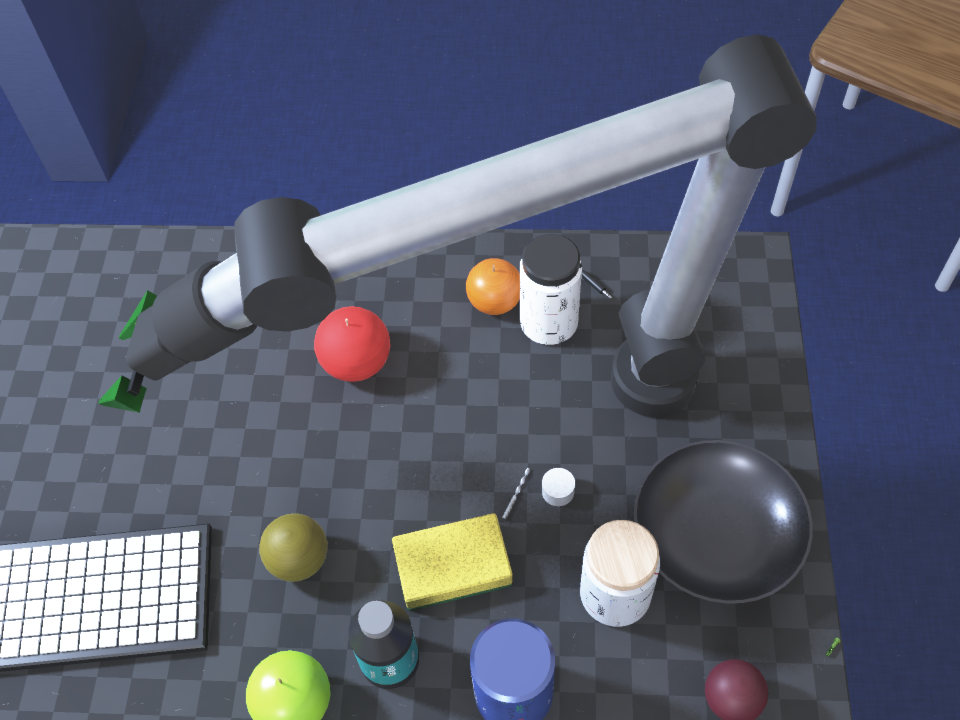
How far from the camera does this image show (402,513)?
116.8 cm

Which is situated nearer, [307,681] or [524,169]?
[524,169]

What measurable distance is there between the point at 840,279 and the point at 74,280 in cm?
163.3

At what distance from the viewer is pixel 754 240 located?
1338 mm

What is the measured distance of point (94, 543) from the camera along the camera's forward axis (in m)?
1.143

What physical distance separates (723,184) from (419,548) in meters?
0.461

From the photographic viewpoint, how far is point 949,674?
1.945 meters

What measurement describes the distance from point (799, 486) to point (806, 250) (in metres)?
1.409

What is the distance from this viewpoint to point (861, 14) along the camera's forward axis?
2.155m

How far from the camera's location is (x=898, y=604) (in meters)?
2.014

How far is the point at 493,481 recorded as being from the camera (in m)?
1.183

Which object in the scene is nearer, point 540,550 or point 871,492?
point 540,550

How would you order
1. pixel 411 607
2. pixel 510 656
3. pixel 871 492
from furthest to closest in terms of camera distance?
pixel 871 492
pixel 411 607
pixel 510 656

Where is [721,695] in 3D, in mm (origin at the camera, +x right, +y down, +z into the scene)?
(217, 301, 1010)

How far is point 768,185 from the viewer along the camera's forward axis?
2533 millimetres

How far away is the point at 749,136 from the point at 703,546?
0.449 metres

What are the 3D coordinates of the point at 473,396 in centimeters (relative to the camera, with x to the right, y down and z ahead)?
(-0.7, 4.0, 123.8)
